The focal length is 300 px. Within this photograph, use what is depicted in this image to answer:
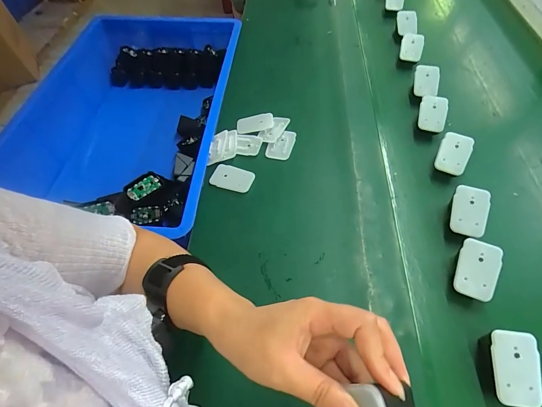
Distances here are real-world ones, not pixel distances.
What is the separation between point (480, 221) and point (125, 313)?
1.404ft

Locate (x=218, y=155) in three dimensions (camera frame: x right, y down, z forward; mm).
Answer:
(-89, -82, 511)

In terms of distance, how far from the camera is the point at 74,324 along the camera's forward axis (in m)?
0.20

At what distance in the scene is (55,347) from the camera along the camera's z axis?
0.585ft

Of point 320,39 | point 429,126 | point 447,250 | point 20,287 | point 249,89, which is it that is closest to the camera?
point 20,287

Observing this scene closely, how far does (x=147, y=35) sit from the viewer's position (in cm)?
75.0

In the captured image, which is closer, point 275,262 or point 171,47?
point 275,262

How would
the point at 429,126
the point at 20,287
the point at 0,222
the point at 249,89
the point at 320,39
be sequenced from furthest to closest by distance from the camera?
the point at 249,89 → the point at 320,39 → the point at 429,126 → the point at 0,222 → the point at 20,287

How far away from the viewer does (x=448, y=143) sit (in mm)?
465

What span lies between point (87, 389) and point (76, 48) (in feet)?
2.90

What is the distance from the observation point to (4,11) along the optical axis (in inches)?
59.28

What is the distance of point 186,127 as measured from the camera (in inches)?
27.21

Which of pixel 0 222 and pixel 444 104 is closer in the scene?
pixel 0 222

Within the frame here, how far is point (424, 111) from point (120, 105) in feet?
2.47

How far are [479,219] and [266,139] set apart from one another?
0.34 metres

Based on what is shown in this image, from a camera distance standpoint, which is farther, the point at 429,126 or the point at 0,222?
the point at 429,126

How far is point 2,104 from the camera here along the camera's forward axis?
4.800ft

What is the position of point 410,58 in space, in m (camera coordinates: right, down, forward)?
(0.277, -0.288, 0.601)

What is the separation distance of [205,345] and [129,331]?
12.0 cm

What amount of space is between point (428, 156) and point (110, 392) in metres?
0.52

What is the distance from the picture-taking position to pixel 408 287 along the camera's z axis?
1.261ft

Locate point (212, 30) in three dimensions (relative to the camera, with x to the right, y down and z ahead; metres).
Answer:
(-0.144, -0.421, 0.740)

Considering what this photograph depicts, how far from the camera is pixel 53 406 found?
0.557 ft
